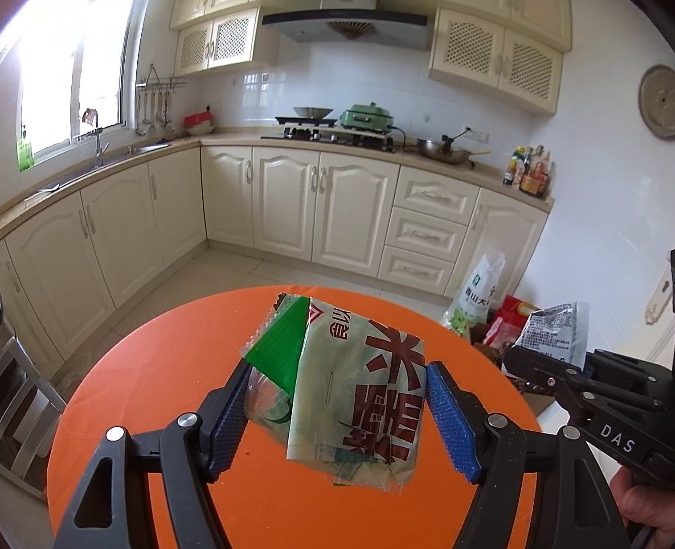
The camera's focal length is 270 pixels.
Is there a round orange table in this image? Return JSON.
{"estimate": true}
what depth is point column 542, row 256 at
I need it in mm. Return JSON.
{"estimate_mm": 1179}
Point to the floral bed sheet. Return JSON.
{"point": null}
